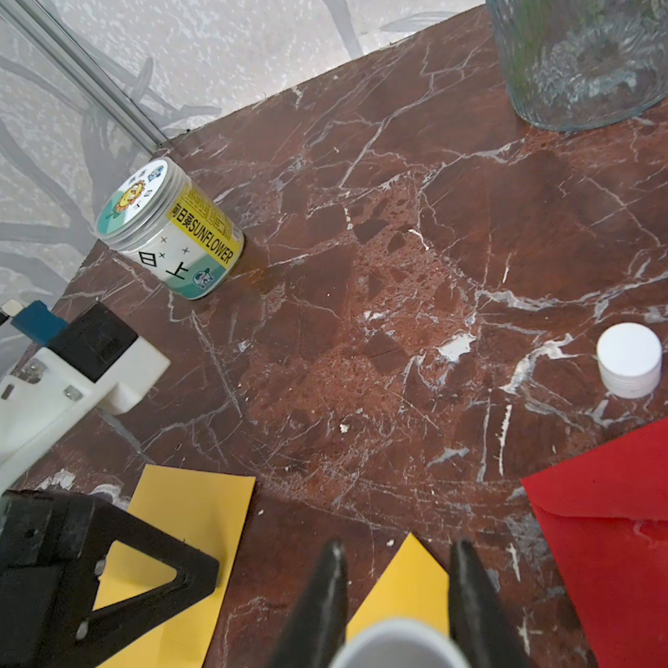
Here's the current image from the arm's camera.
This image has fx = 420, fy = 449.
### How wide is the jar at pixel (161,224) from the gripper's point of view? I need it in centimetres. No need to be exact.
7cm

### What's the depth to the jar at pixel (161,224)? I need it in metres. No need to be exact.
0.33m

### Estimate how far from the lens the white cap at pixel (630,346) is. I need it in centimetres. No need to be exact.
17cm

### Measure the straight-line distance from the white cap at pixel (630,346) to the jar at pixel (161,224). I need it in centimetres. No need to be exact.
33cm

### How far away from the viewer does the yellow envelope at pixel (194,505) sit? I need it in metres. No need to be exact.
0.26m

